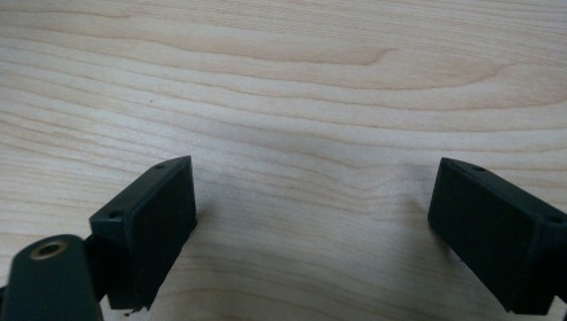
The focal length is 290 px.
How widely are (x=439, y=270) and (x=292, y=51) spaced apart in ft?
0.35

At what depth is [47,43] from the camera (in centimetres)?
14.2

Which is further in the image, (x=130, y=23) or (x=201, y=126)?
(x=130, y=23)

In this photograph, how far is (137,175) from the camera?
109 millimetres

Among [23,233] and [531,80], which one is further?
[531,80]

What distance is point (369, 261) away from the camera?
94 mm

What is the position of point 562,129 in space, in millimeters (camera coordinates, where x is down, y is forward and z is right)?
(-13, 117, 113)

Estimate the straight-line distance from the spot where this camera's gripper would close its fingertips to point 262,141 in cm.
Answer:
2.2

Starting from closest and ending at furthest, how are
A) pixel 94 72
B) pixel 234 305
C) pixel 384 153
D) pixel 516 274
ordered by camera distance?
pixel 516 274 → pixel 234 305 → pixel 384 153 → pixel 94 72

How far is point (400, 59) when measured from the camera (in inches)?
5.31

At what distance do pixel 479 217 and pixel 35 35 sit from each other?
0.20m

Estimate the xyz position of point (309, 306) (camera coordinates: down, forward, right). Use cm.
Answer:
(4.5, 8.8, 0.8)

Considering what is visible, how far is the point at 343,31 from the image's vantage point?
14.4cm

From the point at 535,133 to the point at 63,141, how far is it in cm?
19.0

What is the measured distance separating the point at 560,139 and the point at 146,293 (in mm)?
154

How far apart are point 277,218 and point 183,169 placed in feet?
0.12

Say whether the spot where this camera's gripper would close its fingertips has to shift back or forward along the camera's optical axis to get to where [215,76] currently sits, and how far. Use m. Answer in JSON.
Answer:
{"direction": "forward", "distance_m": 0.018}

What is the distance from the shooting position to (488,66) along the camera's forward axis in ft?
0.43

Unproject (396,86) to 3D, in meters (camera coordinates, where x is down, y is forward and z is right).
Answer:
(-0.032, 0.127, 0.050)

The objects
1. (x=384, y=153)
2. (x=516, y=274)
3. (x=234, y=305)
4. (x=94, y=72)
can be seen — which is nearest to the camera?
(x=516, y=274)

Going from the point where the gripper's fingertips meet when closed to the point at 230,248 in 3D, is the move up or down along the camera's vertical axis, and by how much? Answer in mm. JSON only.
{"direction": "down", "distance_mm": 23}

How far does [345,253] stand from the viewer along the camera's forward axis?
95 mm

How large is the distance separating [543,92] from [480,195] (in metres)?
0.09

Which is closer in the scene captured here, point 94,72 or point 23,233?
point 23,233

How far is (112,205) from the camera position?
0.205 feet

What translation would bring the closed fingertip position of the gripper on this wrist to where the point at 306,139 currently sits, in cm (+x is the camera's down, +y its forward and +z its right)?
(-1.5, 0.3, 0.1)

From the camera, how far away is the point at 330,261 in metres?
0.09
